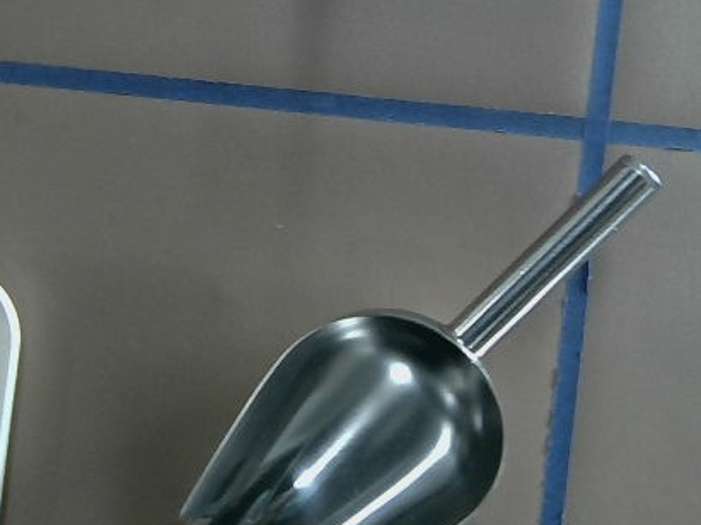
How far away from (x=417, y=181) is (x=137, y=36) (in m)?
0.142

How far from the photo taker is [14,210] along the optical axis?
355mm

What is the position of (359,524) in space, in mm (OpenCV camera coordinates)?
(3, 109, 331)

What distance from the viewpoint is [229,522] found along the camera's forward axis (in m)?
0.340

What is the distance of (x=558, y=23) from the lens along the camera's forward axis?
347mm

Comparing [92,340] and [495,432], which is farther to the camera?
[92,340]

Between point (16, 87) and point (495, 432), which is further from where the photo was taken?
point (16, 87)

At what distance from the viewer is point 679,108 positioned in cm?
34.6

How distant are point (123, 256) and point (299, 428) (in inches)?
4.38

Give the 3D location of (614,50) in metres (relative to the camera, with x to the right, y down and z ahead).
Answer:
(0.116, -0.094, 0.346)

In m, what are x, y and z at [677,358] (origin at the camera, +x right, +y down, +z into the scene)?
(0.143, 0.042, 0.348)

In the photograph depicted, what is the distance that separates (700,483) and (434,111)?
0.658 feet

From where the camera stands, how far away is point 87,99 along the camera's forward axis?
35.4 cm

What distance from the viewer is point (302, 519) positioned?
334mm

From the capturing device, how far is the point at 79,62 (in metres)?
0.354

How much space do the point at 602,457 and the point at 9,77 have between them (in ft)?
1.033

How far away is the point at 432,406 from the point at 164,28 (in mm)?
204

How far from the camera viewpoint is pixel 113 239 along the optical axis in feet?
1.162

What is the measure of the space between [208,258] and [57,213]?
2.82 inches

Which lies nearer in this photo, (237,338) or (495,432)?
(495,432)

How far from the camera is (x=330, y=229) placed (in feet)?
1.153
